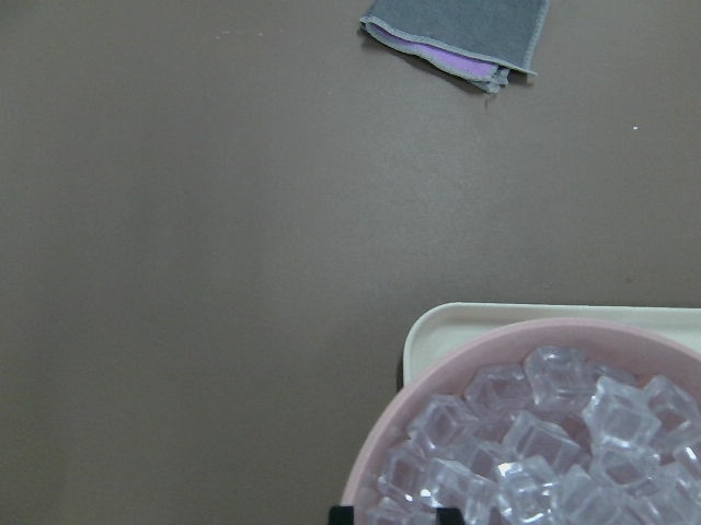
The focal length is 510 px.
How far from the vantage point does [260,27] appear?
15.86 inches

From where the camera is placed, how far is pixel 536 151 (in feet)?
1.193

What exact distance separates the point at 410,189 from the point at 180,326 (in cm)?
17.5

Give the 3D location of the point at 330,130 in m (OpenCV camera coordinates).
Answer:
(-0.016, -0.095, 0.367)

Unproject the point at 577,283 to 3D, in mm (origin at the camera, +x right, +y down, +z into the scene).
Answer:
(145, 15, 326)

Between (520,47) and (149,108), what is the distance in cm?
28.5

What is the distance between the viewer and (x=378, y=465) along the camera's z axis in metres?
0.203

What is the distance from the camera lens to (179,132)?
364 millimetres

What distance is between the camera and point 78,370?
30.0cm

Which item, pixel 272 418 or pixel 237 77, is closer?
pixel 272 418

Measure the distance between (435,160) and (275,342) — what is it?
169 millimetres

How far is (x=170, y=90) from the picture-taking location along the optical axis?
1.241ft

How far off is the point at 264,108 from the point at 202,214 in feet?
0.313

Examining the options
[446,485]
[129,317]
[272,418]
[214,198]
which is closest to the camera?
[446,485]

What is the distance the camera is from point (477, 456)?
0.721 feet

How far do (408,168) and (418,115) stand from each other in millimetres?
47

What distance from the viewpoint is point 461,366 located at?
219 mm

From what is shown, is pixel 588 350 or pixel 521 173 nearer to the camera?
pixel 588 350

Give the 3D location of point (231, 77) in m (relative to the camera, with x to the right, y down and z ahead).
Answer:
(-0.091, -0.140, 0.384)

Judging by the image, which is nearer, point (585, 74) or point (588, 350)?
point (588, 350)

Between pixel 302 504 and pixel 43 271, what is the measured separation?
217mm

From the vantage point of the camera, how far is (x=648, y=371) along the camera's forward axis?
0.221 metres

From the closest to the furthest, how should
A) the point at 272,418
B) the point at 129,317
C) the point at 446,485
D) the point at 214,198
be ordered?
the point at 446,485 < the point at 272,418 < the point at 129,317 < the point at 214,198
